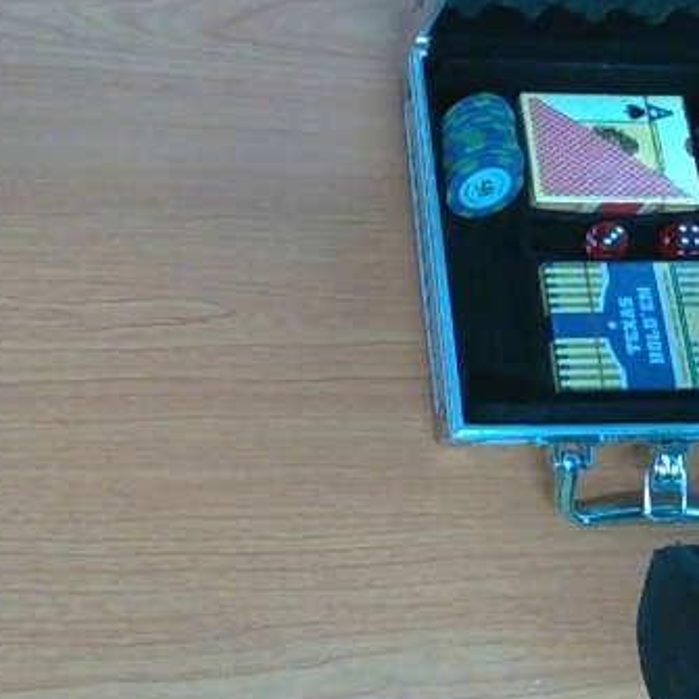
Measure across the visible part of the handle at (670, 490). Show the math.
Real size ~ 3.6 cm
Opposite edges: (669, 443), (671, 520)
Size in the image = sqrt((671 - 669)**2 + (520 - 443)**2) = 77 px
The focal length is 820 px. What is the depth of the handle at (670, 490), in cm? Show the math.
Distance = focal length * real size / size in the image = 820 * 3.6 / 77 = 38.3 cm
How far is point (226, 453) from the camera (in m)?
0.39
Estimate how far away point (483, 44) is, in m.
0.43
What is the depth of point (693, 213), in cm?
42.5
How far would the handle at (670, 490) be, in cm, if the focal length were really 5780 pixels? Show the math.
Distance = focal length * real size / size in the image = 5780 * 3.6 / 77 = 270.2 cm
